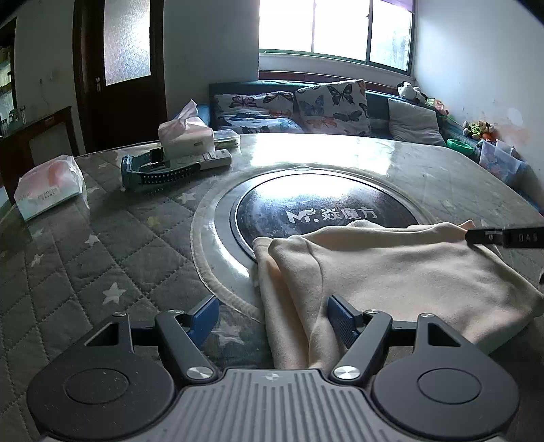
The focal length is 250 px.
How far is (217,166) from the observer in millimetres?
375

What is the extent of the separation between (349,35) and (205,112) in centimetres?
216.0

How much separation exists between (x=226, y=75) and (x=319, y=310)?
210.7 centimetres

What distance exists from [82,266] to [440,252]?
0.359 metres

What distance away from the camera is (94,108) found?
1707 mm

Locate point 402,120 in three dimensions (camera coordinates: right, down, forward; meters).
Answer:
(1.183, -1.092, 1.917)

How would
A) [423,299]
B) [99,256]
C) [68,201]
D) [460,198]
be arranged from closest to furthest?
[423,299], [99,256], [68,201], [460,198]

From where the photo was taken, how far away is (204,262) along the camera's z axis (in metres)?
0.217

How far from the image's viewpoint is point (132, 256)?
0.714 feet

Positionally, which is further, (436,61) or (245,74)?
(436,61)

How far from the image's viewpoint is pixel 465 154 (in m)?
1.683

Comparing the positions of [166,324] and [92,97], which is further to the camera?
[92,97]

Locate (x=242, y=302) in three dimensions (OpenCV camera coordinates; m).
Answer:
(-0.024, 0.048, 0.186)

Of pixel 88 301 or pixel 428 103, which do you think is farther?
pixel 428 103

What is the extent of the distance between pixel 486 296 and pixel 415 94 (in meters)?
2.649

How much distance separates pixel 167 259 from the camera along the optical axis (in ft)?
0.714

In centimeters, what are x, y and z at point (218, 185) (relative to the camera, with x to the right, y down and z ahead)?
(-7.6, -7.3, 33.4)

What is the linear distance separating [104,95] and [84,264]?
2466 millimetres

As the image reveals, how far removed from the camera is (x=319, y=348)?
0.131 meters

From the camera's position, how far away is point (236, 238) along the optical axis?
0.251 m

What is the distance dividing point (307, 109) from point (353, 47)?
5.036 feet

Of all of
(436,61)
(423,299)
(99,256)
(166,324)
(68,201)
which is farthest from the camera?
(436,61)

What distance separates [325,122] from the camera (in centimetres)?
179.3
